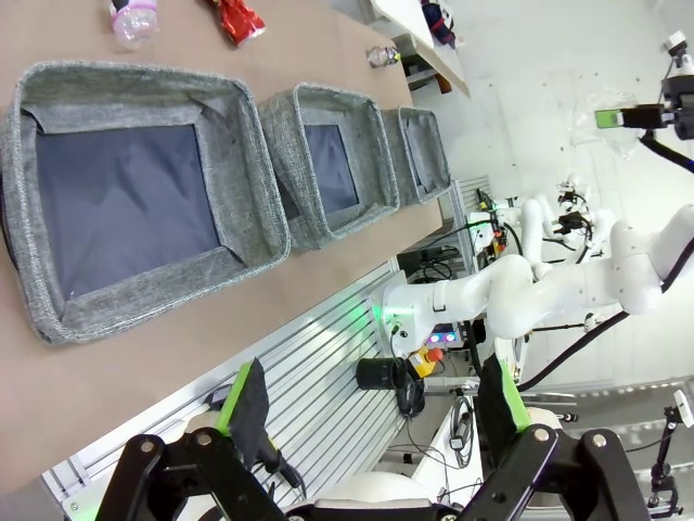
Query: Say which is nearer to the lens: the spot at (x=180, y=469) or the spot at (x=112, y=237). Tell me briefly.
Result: Should be the spot at (x=180, y=469).
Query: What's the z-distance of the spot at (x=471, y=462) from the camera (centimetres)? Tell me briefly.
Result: Somewhere near 123.0 centimetres.
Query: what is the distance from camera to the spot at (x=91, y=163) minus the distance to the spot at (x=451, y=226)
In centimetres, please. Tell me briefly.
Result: Roughly -178.9 centimetres.
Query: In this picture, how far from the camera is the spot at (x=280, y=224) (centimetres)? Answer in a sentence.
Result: I'd say 44.7 centimetres.
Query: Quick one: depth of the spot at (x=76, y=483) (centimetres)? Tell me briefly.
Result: Close to 35.7 centimetres.
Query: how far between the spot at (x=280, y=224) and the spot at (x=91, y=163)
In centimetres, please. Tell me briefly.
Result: Roughly 22.2 centimetres.
